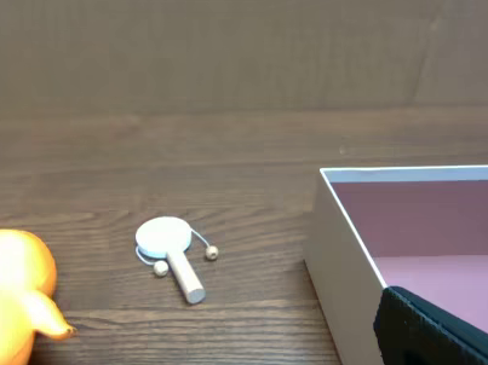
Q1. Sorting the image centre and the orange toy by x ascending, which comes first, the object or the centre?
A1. the object

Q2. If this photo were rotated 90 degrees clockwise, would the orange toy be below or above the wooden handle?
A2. above

